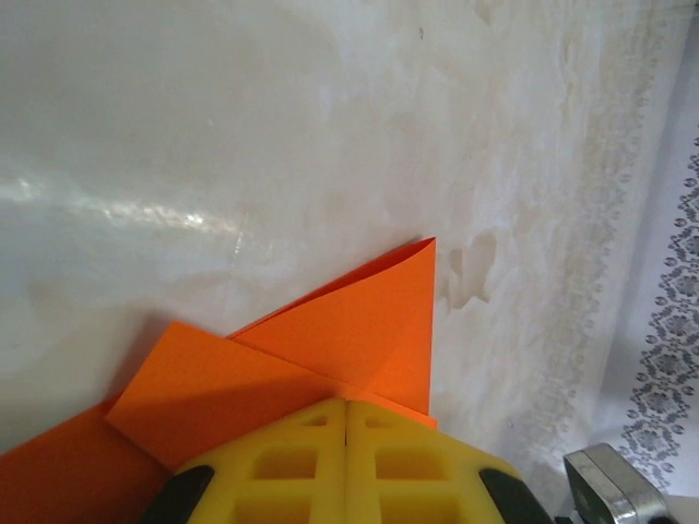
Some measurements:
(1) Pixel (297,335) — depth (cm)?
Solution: About 8.1 centimetres
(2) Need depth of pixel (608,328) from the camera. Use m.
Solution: About 0.539 metres
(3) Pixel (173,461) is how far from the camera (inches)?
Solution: About 2.6 inches
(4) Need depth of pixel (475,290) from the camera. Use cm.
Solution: About 15.2 centimetres
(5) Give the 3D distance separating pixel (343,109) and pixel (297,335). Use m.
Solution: About 0.043 metres
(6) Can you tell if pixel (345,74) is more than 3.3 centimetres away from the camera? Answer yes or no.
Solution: Yes
